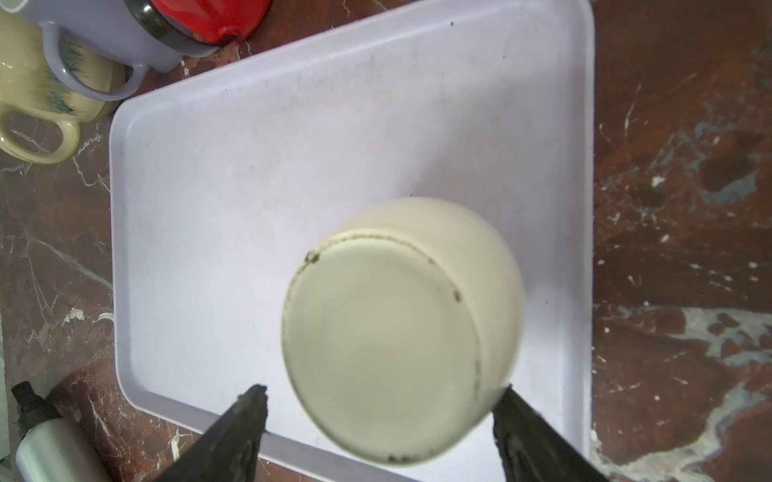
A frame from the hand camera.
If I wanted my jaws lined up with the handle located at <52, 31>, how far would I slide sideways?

left 21.2 cm

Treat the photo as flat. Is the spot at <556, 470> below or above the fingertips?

below

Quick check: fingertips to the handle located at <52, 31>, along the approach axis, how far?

16.1 cm

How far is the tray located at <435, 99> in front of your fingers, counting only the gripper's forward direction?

11.4 cm

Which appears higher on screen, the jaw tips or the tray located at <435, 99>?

the tray located at <435, 99>

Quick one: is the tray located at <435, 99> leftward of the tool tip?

no

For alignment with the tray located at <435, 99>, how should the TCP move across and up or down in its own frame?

right 3.7 cm, up 8.6 cm

